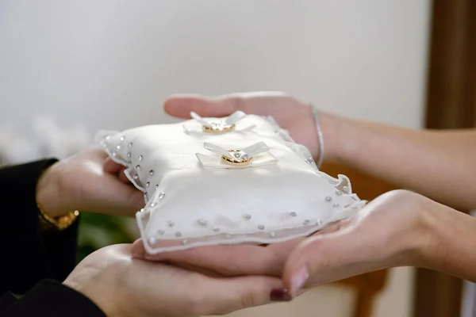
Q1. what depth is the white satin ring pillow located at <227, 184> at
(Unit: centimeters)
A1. 43.2 centimeters

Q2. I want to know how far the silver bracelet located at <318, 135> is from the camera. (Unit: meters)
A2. 0.608 meters

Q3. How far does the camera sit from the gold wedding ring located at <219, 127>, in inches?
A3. 20.7 inches

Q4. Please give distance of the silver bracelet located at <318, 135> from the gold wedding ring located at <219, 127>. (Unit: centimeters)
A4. 11.3 centimeters

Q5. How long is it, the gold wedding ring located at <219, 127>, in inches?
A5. 0.8 inches

